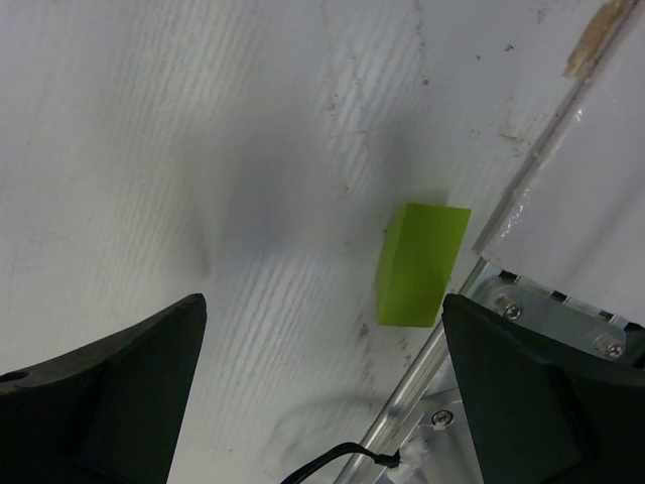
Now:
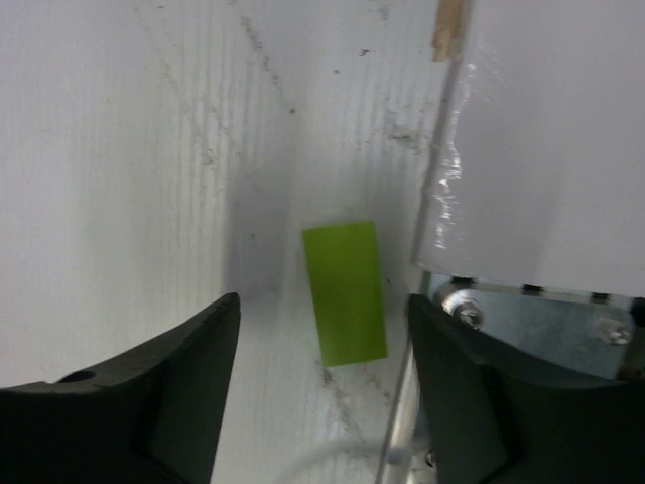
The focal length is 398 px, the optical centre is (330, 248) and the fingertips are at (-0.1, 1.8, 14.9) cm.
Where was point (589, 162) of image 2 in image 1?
out of view
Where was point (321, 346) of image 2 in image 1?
[377, 305]
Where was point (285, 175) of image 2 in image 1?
[395, 141]
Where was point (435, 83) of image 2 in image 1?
[556, 96]
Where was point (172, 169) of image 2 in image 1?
[293, 103]
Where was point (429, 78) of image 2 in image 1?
[553, 90]
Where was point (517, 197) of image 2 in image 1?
[583, 217]
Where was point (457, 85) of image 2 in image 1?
[578, 105]
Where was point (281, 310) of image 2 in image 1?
[346, 262]
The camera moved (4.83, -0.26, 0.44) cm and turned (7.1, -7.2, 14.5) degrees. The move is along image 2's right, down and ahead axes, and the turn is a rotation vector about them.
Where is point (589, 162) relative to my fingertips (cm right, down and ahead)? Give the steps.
Match in image 1: out of view, so can't triangulate
Estimated depth ≈ 13.6 cm
Right of the camera ≈ 9.0 cm
Down from the camera ≈ -3.0 cm
Offset = (right, down, depth) - fingertips = (9.0, -3.0, 13.6) - (-0.1, 1.8, 14.9) = (9.1, -4.8, -1.3) cm
Is that point where the fingertips would close? no
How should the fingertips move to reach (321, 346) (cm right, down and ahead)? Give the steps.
Match in image 1: (377, 305)
Lens distortion: small
With the camera's turn undone = (377, 305) rotated by (-7.1, 7.2, -14.5) degrees = (450, 337)
Disparity in x = 450 - 321 = 129 px
Pixels from centre = 450 - 330 = 120 px
Depth = (focal length × move right - pixels from centre × move ahead) / disparity = (398 × 4.83 - 120 × 0.44) / 129 = (1922.34 - 52.8) / 129 = 1869.54 / 129 = 14.5 cm
Right of the camera = (x - centre x) × depth / focal length = (321 - 330) × 14.5 / 398 = -0.3 cm
Down from the camera = (y - centre y) × depth / focal length = (346 - 248) × 14.5 / 398 = 3.6 cm
Offset = (right, down, depth) - fingertips = (-0.3, 3.6, 14.5) - (-0.1, 1.8, 14.9) = (-0.2, 1.8, -0.4) cm
Is that point where the fingertips would close? yes
